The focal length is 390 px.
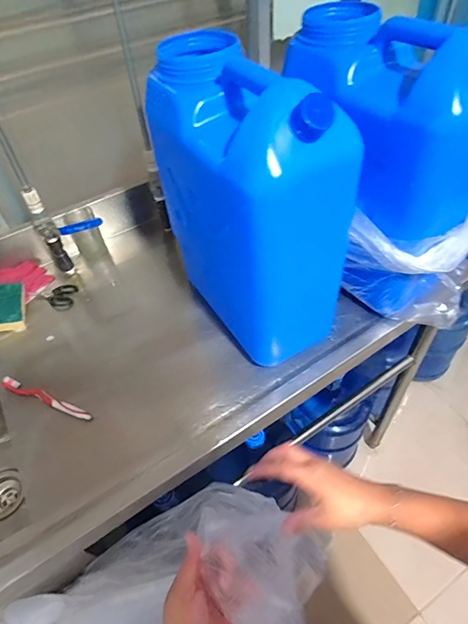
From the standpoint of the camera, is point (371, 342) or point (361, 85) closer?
point (361, 85)

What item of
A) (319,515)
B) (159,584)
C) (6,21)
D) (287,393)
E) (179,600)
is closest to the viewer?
(179,600)

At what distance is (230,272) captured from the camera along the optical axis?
63.1 centimetres

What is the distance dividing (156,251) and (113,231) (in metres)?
0.120

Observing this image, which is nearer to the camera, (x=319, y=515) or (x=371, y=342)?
(x=319, y=515)

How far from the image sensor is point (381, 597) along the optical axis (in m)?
1.163

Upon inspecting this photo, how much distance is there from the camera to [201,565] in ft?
1.293

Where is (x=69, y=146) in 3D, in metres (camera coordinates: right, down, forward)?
(-0.447, -0.449, 1.057)

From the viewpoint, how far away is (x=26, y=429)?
64.4cm

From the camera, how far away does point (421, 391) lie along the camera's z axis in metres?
1.583

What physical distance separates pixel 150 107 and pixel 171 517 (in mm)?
642

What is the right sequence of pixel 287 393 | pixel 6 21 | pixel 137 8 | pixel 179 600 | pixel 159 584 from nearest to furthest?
1. pixel 179 600
2. pixel 159 584
3. pixel 287 393
4. pixel 6 21
5. pixel 137 8

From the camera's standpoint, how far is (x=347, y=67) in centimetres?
54.9

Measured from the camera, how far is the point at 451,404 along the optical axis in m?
1.551

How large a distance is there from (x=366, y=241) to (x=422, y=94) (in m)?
0.203

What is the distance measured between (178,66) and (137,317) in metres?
0.506

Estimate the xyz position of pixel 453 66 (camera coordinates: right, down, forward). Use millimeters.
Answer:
(259, -290, 461)

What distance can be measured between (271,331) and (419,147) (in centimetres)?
33.9

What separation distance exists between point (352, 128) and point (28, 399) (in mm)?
648

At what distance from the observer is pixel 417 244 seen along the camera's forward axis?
593mm

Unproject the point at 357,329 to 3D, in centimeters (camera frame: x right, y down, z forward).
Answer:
(23.0, 3.2, 72.8)

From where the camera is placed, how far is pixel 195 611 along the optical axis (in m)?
0.372

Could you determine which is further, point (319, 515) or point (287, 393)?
point (287, 393)
